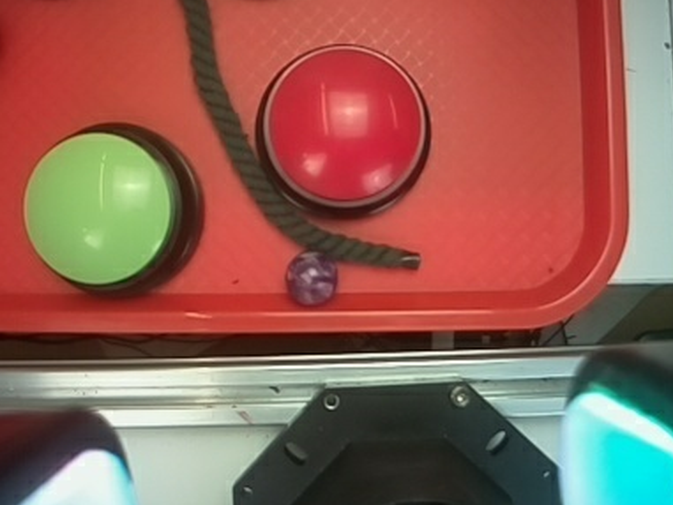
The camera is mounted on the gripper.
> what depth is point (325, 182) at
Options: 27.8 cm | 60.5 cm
27.8 cm
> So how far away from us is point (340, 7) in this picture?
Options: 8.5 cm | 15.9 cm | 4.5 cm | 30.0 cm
30.0 cm
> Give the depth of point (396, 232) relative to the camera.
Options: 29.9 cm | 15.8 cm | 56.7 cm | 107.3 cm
29.9 cm
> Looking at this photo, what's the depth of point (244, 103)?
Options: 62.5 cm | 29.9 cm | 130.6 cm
29.9 cm
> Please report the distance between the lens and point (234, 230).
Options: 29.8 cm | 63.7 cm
29.8 cm
